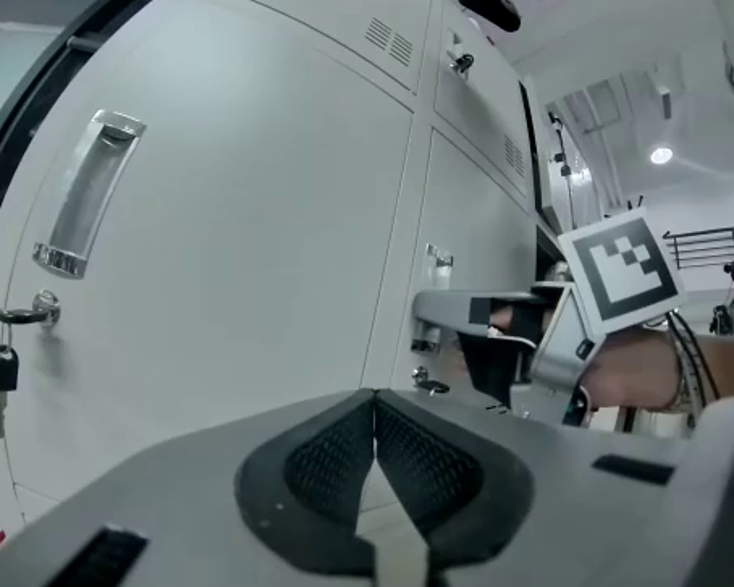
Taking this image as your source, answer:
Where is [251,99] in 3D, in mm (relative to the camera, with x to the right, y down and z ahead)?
(-87, -144, 140)

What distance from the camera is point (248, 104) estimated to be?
0.455 ft

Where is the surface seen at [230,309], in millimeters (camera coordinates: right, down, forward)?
(-85, 11, 141)

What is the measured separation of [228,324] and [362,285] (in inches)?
4.00

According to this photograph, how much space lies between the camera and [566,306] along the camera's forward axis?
0.389 ft

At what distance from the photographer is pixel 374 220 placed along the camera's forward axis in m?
0.20

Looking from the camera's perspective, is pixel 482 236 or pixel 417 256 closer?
pixel 417 256

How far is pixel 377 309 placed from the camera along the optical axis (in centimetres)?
20.1

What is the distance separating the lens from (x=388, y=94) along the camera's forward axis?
20.9cm

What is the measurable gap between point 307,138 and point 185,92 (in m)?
0.10

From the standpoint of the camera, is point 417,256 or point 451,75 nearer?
point 417,256

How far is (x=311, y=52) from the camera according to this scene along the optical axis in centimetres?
16.1

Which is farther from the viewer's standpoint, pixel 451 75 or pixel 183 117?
pixel 451 75

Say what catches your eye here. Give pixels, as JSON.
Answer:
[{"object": "handle", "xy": [84, 191]}, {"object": "hanging key", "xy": [2, 367]}]

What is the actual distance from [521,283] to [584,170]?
0.89m

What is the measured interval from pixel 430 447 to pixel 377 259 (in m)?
0.15

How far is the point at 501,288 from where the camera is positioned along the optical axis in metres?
0.31

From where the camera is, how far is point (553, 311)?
13.7 centimetres
